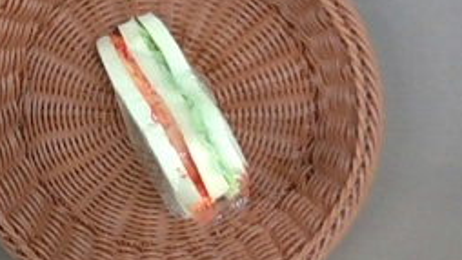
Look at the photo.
Does the sandwich seen at (173, 113) need a bigger clear spot on the shelf than the basket seen at (261, 19) before the robot sets it down?

No

Standing equally far from each, which of the basket seen at (261, 19) or the sandwich seen at (173, 113) would call for the longer focal length to fill the shot?

The sandwich

